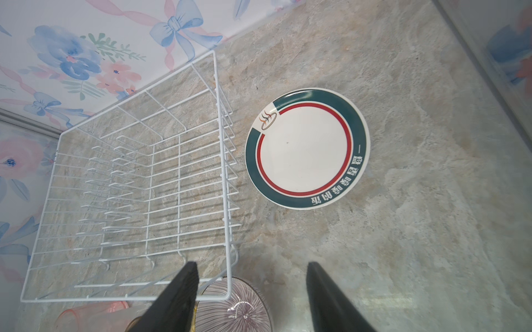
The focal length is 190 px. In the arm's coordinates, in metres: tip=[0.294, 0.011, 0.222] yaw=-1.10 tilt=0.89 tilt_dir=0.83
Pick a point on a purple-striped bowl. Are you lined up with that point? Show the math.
Purple-striped bowl: pixel (233, 310)
Going straight down, the gripper lands at: (305, 248)
Offset right in the image: about -0.114 m
Offset up in the image: about -0.083 m
Image right, in the arm's axes = (cos(yaw), sin(yaw)) = (cos(-1.10), sin(-1.10)) = (0.454, -0.891)
Image up, in the arm's axes = (-sin(yaw), cos(yaw)) = (0.891, 0.454)
Move = offset right * image right + offset up * image up = -0.114 * (0.454, -0.891) + (-0.083) * (0.891, 0.454) = (-0.126, 0.064) m
Target = tip + move = (0.294, 0.011) + (-0.126, 0.064) = (0.168, 0.075) m
Distance to move = sqrt((-0.126)^2 + 0.064^2) = 0.141 m
Lined up (within 0.02 m)? 0.141 >= 0.02, so no
